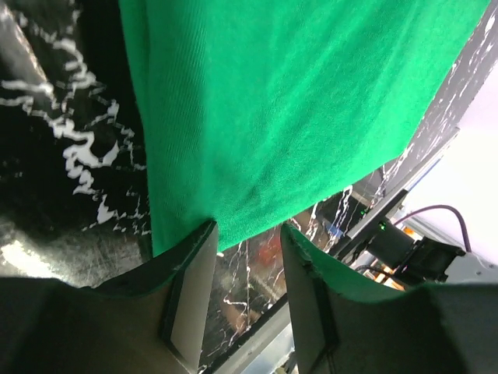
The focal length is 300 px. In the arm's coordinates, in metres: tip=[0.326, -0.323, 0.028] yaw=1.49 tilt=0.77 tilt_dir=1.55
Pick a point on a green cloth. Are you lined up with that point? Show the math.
Green cloth: at (274, 101)
Going straight down, the gripper lands at: (235, 219)
Gap right in the picture: about 0.025 m
Gap up in the picture: about 0.055 m
Picture right, in the arm's axes = (cos(yaw), sin(yaw)) = (cos(1.49), sin(1.49)) = (0.081, 0.997)
Picture up, in the arm's axes = (-sin(yaw), cos(yaw)) = (-0.997, 0.081)
Move = gap right * picture right + gap up * picture up = 0.025 * (0.081, 0.997) + 0.055 * (-0.997, 0.081) = (-0.053, 0.029) m
Target = tip + move = (0.326, -0.323) + (-0.053, 0.029) = (0.273, -0.294) m
Distance to move = sqrt((-0.053)^2 + 0.029^2) = 0.060 m
Lined up (within 0.02 m)? 0.060 >= 0.02, so no
